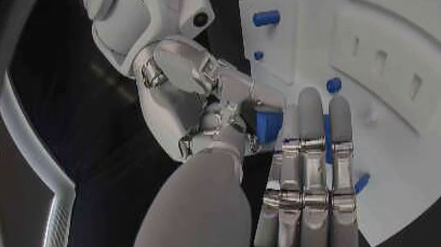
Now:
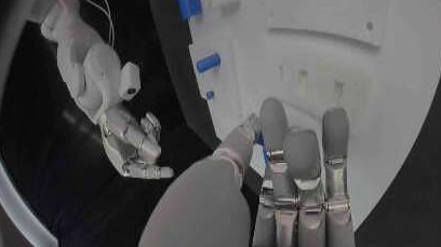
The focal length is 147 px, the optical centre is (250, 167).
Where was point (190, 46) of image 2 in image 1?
[240, 1]
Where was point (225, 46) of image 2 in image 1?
[286, 6]
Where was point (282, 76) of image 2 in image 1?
[356, 51]
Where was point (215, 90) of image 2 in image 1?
[265, 51]
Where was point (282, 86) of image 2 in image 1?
[353, 63]
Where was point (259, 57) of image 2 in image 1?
[331, 25]
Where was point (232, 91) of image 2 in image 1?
[289, 55]
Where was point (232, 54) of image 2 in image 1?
[296, 15]
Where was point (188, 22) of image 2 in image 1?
out of view
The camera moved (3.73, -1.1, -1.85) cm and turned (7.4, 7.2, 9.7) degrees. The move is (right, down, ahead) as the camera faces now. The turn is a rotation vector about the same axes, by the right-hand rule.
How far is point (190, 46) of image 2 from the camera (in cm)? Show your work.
Match in image 1: (240, 1)
Lens distortion: too large to triangulate
Depth by eye ≈ 24.0 cm
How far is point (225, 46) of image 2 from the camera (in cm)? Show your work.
Match in image 1: (286, 6)
Lens distortion: too large to triangulate
Depth by eye ≈ 17.3 cm
